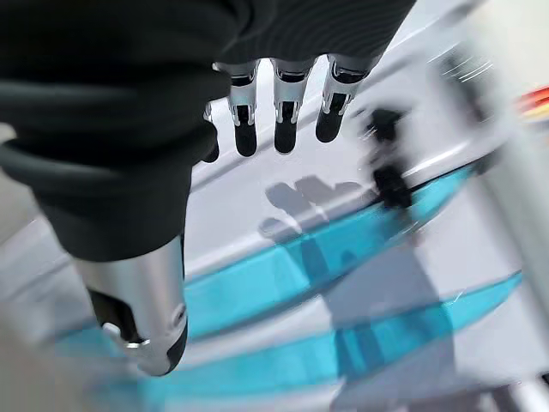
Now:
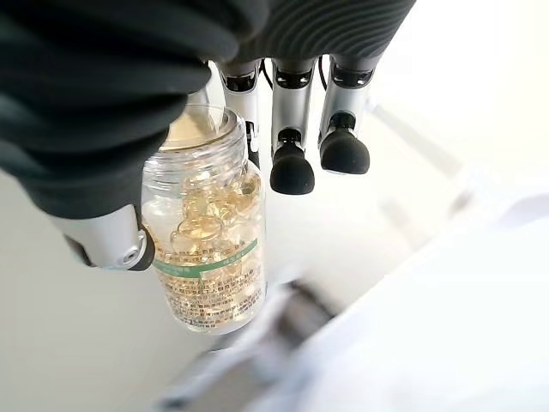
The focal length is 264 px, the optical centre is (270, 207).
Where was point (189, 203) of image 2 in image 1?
out of view
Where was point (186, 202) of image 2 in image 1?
out of view
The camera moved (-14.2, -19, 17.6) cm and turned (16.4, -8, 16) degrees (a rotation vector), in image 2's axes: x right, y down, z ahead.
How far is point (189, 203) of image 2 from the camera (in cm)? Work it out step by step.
Same point in image 1: out of view, so can't triangulate
Depth ≈ 8.4 cm
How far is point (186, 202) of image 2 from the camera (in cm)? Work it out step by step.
Same point in image 1: out of view, so can't triangulate
Depth ≈ 8.4 cm
